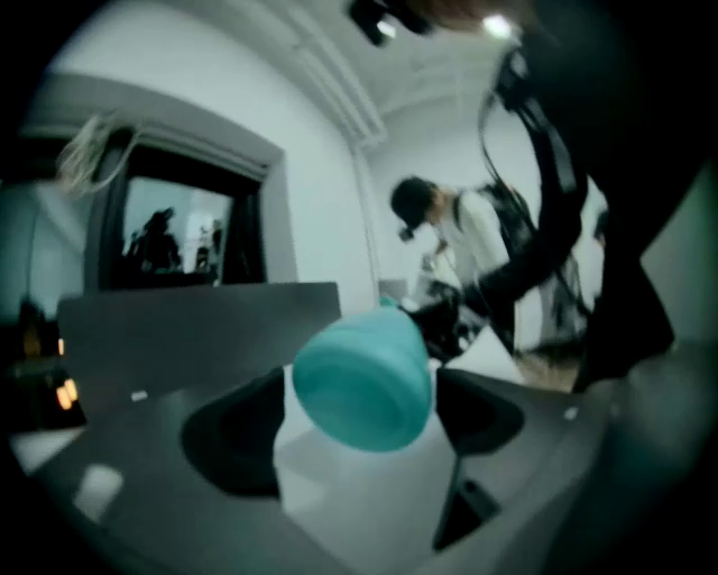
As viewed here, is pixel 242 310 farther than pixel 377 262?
No

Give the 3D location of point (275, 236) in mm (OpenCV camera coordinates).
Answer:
(-456, -277, 829)

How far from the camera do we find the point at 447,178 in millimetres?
1574

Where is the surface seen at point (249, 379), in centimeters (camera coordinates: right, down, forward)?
(-27.8, 23.0, 34.9)

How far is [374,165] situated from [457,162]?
3.376 feet

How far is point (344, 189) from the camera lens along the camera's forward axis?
141.8 centimetres

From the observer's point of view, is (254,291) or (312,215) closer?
(254,291)

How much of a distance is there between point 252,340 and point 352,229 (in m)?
1.274

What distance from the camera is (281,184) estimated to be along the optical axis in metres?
0.807

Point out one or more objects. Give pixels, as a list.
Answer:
- teal bottle (361, 382)

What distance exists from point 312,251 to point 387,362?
2.925 ft

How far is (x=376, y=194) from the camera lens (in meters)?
1.946

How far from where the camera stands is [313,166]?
995 mm

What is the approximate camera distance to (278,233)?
815 millimetres

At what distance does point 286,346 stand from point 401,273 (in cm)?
160.9

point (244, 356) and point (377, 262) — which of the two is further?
point (377, 262)

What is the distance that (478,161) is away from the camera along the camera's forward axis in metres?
1.395

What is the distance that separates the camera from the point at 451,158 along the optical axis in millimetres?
1520
